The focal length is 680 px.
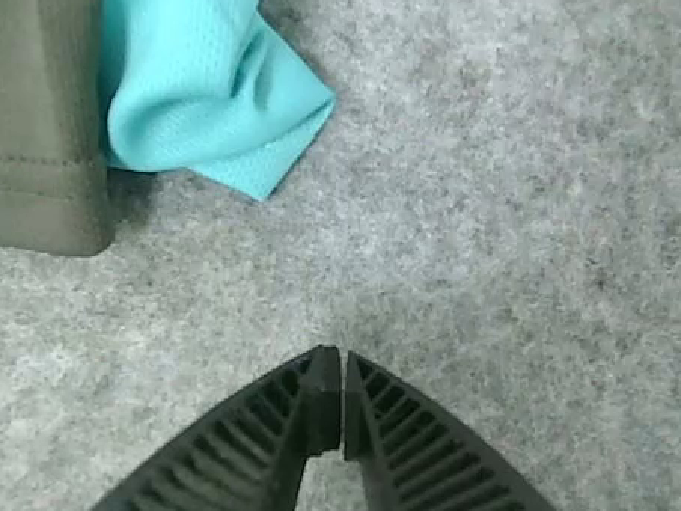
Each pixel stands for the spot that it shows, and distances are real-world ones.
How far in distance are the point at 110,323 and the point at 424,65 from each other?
3.27 inches

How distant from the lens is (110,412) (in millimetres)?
138

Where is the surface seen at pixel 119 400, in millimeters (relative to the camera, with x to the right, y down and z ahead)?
(-44, 29, 139)

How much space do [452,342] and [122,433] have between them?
0.068 m

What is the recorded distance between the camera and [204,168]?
0.441ft

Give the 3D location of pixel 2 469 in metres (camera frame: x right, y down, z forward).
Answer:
(-0.066, 0.042, 0.139)

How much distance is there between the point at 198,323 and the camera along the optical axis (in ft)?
0.457

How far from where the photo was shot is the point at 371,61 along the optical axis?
0.469 feet

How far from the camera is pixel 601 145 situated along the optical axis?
0.138 meters

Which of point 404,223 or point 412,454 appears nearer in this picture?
point 412,454

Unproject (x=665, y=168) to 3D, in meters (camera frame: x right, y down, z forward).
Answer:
(0.067, -0.018, 0.137)

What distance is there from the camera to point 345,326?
0.137m

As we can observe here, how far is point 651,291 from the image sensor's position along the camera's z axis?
0.441ft

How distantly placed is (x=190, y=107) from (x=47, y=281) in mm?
48

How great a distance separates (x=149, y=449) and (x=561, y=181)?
0.099m

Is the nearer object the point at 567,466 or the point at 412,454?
the point at 412,454

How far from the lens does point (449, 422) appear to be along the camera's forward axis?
4.15 inches

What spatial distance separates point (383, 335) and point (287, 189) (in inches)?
1.42

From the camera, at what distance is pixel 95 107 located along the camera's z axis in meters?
0.126

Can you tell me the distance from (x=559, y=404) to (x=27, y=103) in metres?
0.113

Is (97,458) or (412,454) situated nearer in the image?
(412,454)
